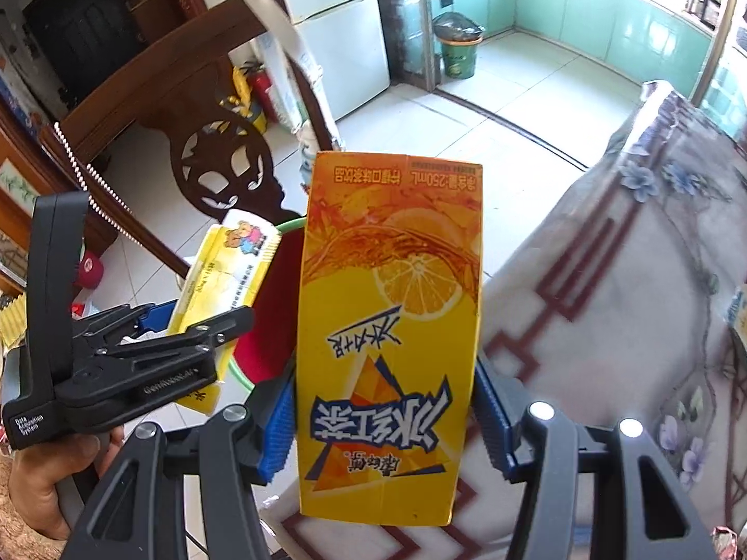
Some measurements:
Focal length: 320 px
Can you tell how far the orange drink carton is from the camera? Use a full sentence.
The estimated depth of the orange drink carton from the camera is 9.4 cm.
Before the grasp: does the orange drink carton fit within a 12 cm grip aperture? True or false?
true
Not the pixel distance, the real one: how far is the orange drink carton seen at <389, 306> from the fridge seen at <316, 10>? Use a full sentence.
Going straight from the orange drink carton seen at <389, 306> to the fridge seen at <316, 10> covers 148.4 cm.
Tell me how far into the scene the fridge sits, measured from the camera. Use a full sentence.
In camera coordinates, the fridge has a depth of 102.3 cm.
